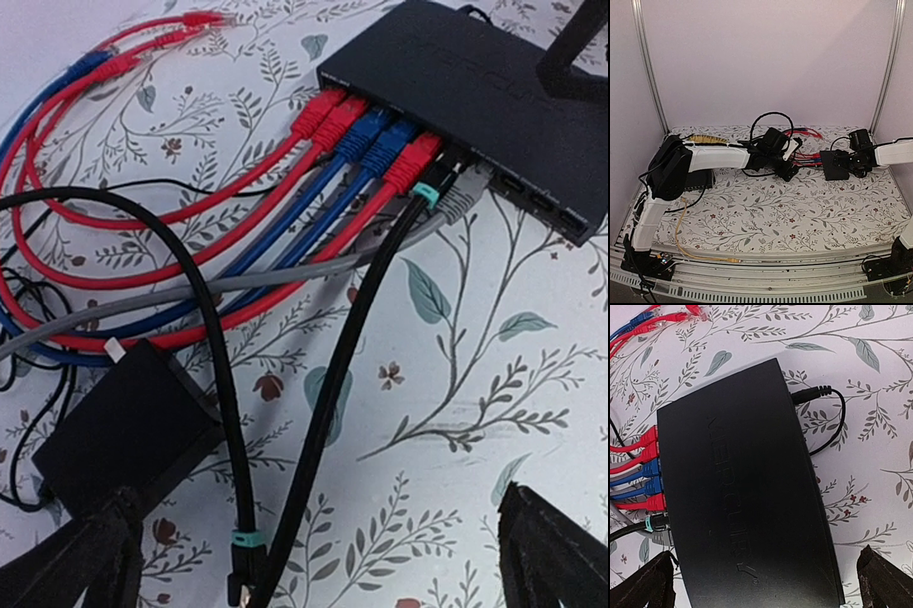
From the lens, the grey plug near (461, 202) is about seventeen centimetres away.
Looking through the camera, the spot at (536, 583) is about seven centimetres away.
From where the picture was taken, the spot at (576, 173) is about sixteen centimetres away.
